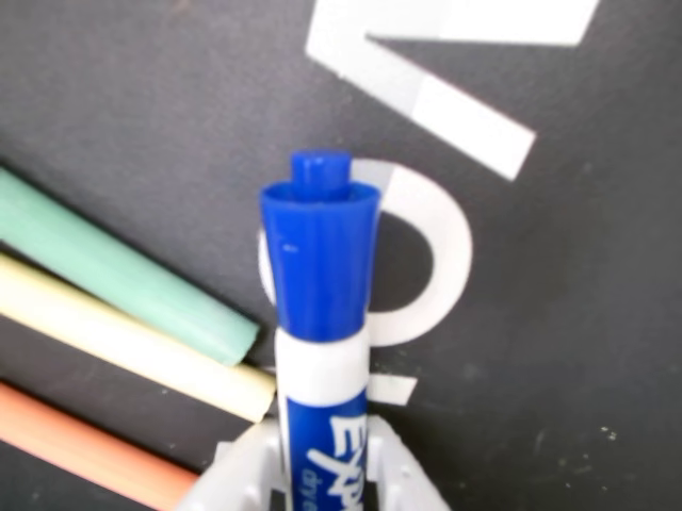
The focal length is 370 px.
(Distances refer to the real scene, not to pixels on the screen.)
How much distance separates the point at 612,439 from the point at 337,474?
0.067 meters

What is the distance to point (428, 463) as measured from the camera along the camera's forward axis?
0.090 metres

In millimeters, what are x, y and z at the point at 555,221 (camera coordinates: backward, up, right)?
(-65, 7, 38)

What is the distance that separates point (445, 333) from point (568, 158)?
3.8cm

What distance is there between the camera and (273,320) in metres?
0.075

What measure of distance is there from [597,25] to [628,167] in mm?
23

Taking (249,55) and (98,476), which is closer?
(249,55)

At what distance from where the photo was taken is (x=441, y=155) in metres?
0.061

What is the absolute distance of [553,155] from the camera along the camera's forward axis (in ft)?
0.198

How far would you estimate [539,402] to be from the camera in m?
0.082

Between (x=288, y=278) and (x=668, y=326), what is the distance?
0.252 feet

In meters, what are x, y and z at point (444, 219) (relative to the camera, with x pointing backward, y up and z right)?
(-0.065, 0.007, 0.019)

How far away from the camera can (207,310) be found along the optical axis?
0.067 m

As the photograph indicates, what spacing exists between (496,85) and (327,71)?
0.026 meters

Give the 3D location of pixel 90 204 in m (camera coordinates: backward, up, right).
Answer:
(-0.065, 0.010, -0.044)

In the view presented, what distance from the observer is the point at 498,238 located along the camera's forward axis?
0.218 feet

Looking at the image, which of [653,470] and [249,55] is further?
[653,470]

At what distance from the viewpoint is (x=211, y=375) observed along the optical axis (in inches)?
2.87

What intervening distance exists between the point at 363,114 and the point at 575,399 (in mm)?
76

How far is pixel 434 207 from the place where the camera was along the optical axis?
2.53 inches
